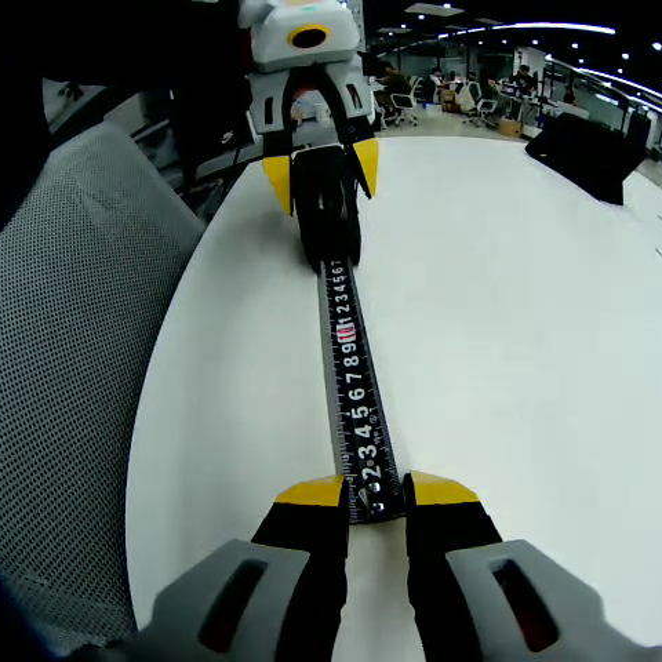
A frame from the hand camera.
The tape measure: how wide? In inches, please. Answer: That'd be about 1.0 inches.
How far away from the viewer does the tape measure sit? In inches, please. Answer: Roughly 4.8 inches.
